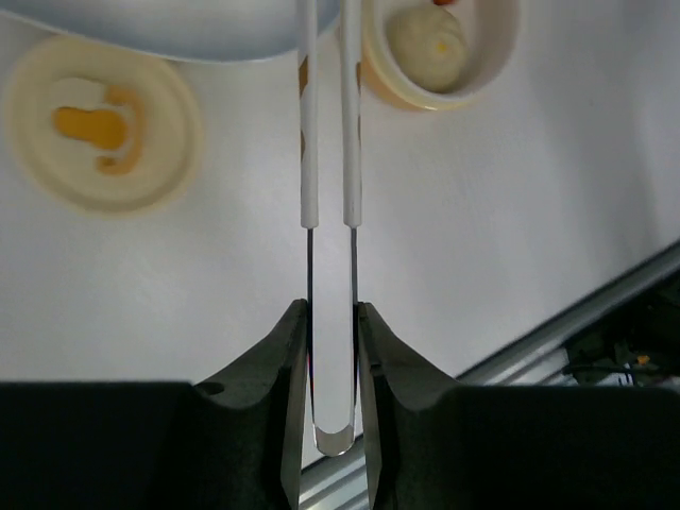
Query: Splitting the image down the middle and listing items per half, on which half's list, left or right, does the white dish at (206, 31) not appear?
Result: right
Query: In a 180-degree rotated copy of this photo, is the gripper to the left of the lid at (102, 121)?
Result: yes
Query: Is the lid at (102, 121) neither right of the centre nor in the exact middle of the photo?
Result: yes
